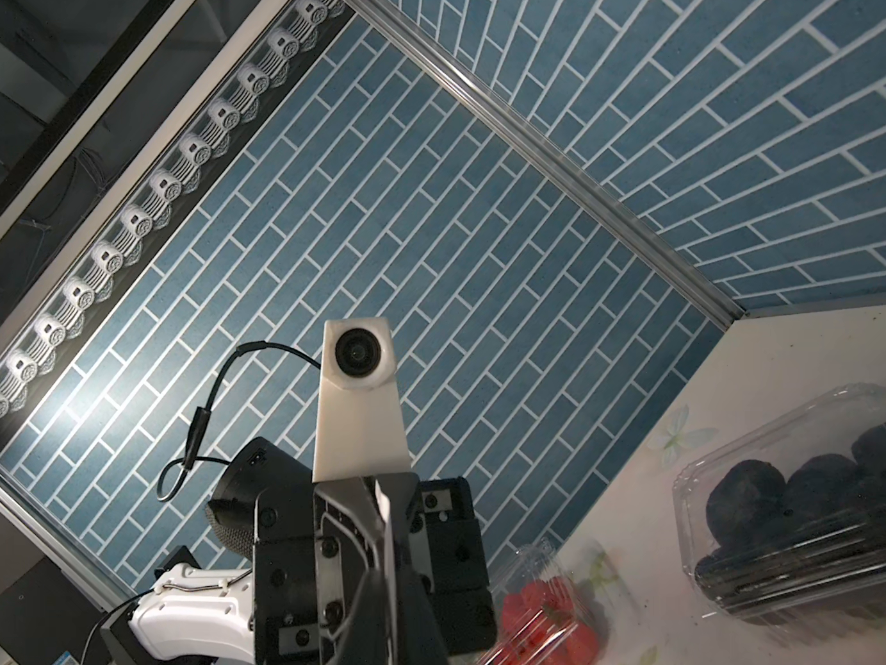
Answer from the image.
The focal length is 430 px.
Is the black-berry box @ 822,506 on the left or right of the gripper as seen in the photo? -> right
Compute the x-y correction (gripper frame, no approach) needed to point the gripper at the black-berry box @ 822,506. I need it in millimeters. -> 332 right / 163 down
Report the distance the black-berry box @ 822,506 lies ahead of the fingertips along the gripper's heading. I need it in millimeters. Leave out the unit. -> 179
